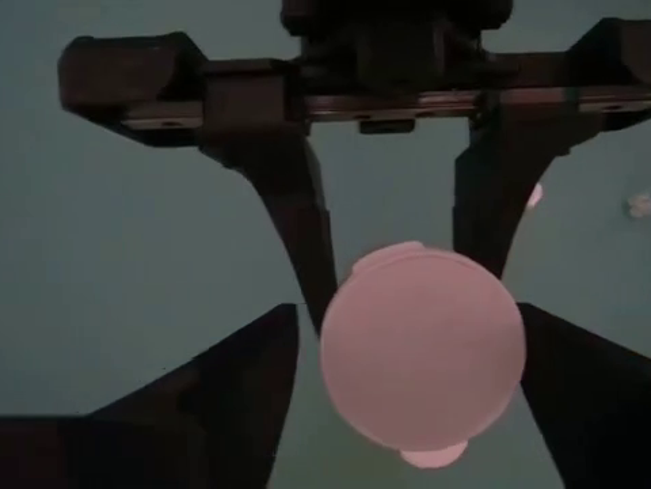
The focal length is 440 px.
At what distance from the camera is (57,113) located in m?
0.344

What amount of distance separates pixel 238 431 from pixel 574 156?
383 mm

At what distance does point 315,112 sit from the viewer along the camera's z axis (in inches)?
5.30

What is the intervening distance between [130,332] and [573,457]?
0.945 ft

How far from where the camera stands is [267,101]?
0.115 m

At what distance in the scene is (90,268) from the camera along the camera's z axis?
1.032ft

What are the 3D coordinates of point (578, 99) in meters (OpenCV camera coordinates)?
(0.069, -0.039, 0.113)

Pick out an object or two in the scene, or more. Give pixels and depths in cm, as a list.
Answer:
- cap (422,360): 9.9 cm

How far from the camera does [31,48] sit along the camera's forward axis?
0.357 meters

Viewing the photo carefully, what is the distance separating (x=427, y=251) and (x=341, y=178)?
25.0cm

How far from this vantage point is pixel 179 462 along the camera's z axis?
0.055m

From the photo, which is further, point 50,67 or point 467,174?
point 50,67

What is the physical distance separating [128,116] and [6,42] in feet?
1.061

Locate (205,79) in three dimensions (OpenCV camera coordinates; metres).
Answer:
(-0.032, -0.044, 0.120)

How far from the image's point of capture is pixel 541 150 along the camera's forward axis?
120 mm

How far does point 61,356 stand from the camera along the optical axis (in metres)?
0.298

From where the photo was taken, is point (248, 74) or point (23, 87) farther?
point (23, 87)

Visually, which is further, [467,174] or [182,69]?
[467,174]
